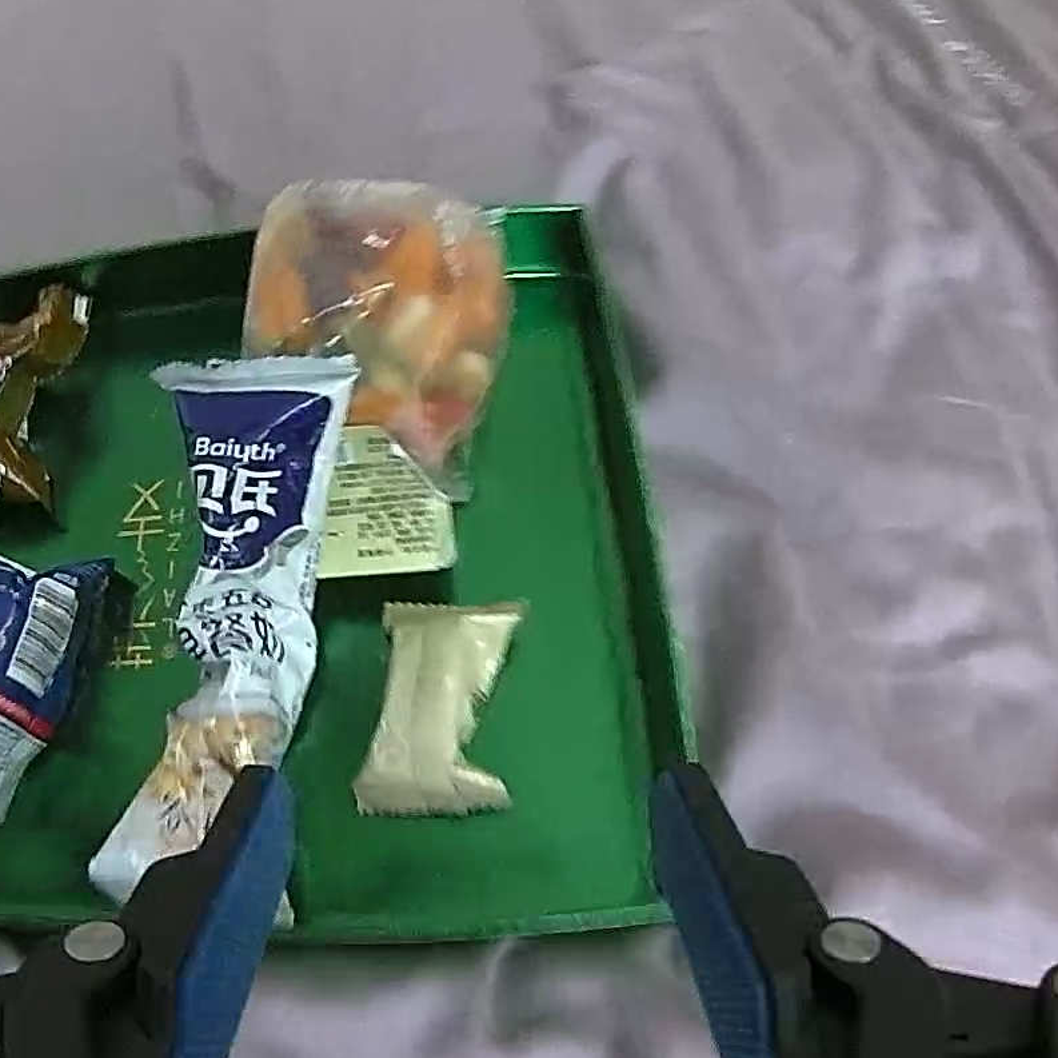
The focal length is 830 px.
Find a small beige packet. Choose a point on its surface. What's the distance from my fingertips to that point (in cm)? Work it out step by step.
Where the fingertips would meet: at (480, 799), depth ≈ 12.9 cm
Small beige packet: at (438, 709), depth ≈ 19.6 cm
Ahead = object depth − fingertip depth = 19.6 − 12.9 = 6.7 cm
Right of the fingertips ≈ -1.0 cm
Down from the fingertips ≈ -0.4 cm
Total distance = √(ahead² + right² + down²) = √(6.7² + (-1.0)² + (-0.4)²) = 6.8 cm
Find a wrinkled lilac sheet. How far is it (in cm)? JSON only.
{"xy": [1030, 343], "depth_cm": 26.1}
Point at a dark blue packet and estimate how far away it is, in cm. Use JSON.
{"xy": [4, 651], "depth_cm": 18.8}
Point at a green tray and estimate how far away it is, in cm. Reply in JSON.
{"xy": [602, 502], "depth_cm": 24.0}
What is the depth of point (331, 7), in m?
0.352
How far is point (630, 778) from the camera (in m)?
0.205
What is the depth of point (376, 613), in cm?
22.4
